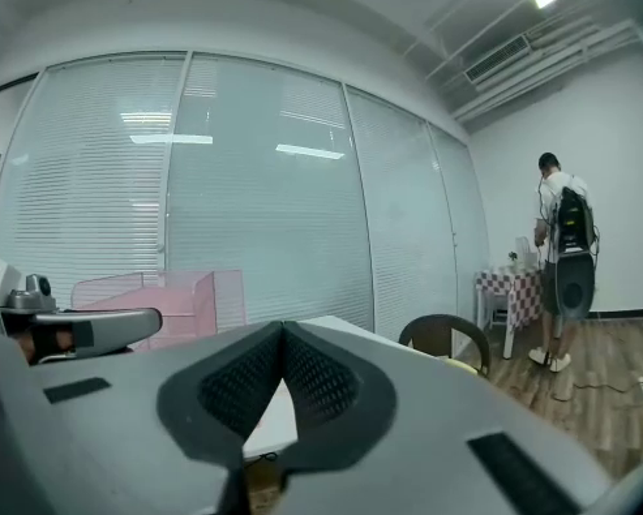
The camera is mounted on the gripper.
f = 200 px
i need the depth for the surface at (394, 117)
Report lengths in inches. 55.9
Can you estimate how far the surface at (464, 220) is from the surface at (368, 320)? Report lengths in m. 1.543
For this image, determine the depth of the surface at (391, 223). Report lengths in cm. 126.9
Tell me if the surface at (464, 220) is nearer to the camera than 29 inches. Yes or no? No
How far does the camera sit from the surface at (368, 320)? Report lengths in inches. 45.0
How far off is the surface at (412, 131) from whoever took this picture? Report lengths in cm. 152.7
